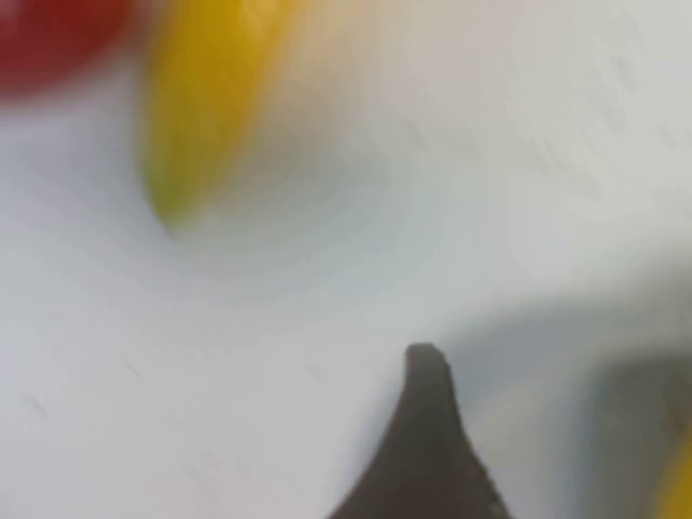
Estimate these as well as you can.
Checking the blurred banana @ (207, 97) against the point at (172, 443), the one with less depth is the blurred banana @ (207, 97).
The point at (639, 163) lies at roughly 22.4 cm from the camera.
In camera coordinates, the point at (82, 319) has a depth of 27.6 cm.
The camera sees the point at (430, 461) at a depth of 8.0 cm.
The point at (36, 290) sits 28.0 cm from the camera.
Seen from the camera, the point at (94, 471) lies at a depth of 27.8 cm.
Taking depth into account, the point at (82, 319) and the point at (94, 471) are 6.4 cm apart.
